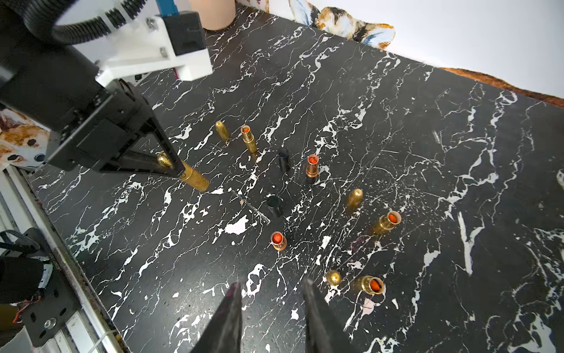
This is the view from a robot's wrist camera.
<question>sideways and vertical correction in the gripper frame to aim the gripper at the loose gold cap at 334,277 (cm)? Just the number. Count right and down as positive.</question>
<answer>7.9, 13.9</answer>
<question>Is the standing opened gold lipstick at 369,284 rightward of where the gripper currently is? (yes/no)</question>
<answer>Yes.</answer>
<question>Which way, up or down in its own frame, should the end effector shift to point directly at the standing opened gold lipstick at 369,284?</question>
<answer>down</answer>
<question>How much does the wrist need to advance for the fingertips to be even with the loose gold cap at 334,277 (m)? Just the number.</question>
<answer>0.118</answer>
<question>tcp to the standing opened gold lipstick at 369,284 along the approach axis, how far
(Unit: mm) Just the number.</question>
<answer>107</answer>
